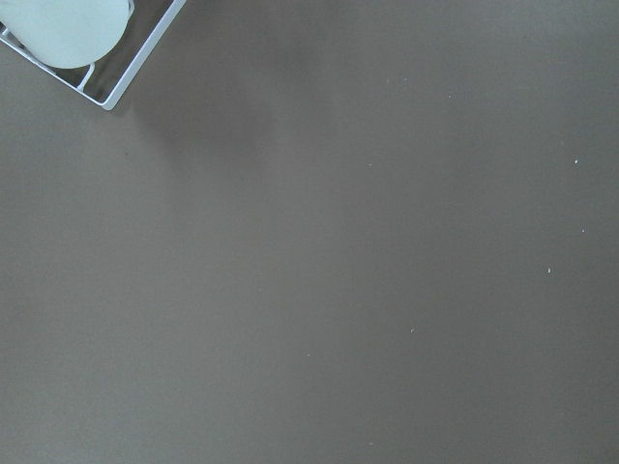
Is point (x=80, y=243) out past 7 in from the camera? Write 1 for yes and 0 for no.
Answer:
1
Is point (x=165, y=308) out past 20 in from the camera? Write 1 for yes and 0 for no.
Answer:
0
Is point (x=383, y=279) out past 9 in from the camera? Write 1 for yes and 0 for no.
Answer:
1
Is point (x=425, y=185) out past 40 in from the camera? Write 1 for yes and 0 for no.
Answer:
0
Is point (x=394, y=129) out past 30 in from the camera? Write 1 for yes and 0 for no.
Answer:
0
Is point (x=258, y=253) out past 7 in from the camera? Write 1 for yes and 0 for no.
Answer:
1
